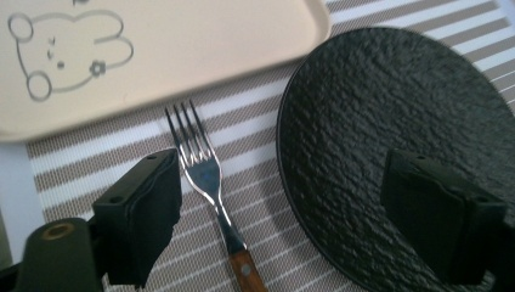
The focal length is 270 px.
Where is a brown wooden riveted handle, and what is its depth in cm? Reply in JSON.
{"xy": [242, 262], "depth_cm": 16.9}
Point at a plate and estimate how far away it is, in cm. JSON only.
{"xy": [385, 93], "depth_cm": 21.7}
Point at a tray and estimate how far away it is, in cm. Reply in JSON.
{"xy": [98, 57], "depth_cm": 18.9}
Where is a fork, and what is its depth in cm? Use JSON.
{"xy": [197, 156], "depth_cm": 18.4}
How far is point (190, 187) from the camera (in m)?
0.181
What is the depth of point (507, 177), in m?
0.209
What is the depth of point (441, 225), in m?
0.070
